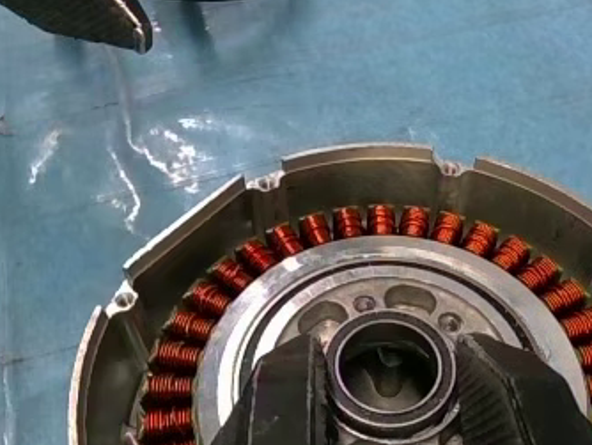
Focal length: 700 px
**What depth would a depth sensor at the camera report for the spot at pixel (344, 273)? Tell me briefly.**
About 0.11m from the camera.

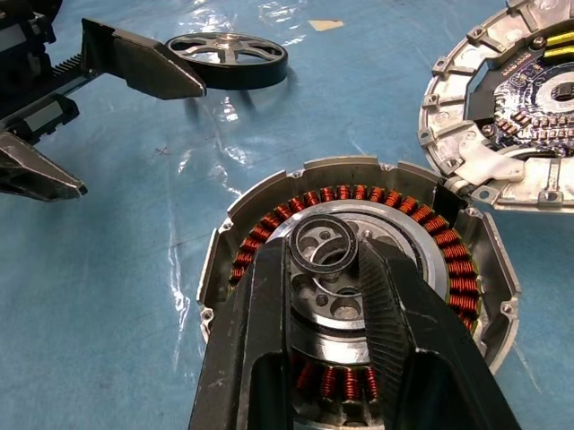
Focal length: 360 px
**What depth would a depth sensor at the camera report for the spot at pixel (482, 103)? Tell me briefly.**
About 0.13m from the camera.

